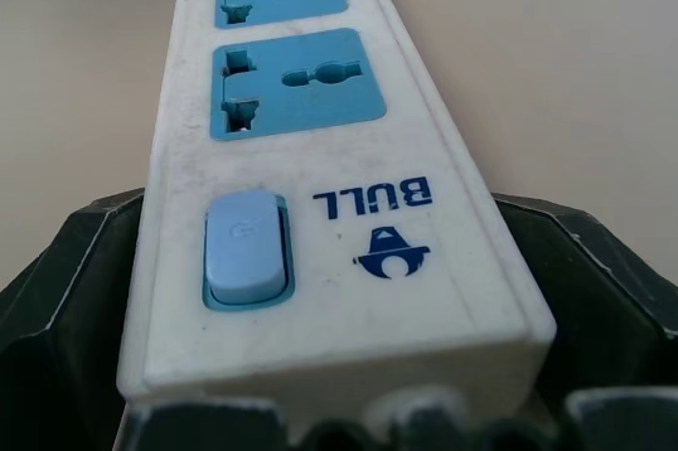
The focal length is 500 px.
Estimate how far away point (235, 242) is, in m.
0.07
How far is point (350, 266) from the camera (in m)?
0.07
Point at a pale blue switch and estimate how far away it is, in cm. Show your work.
Pixel: (246, 272)
Edges: (206, 252), (281, 243)
Apparent size = sqrt((281 - 206)**2 + (252 - 243)**2) = 76 px
Real size ~ 1.0 cm
Distance from the camera = focal length * real size / apparent size = 500 * 1.0 / 76 = 6.6 cm
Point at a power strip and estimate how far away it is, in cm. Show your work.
Pixel: (313, 163)
Edges: (153, 142), (489, 194)
Apparent size = sqrt((489 - 153)**2 + (194 - 142)**2) = 340 px
Real size ~ 5.5 cm
Distance from the camera = focal length * real size / apparent size = 500 * 5.5 / 340 = 8.1 cm
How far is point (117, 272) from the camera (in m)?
0.07
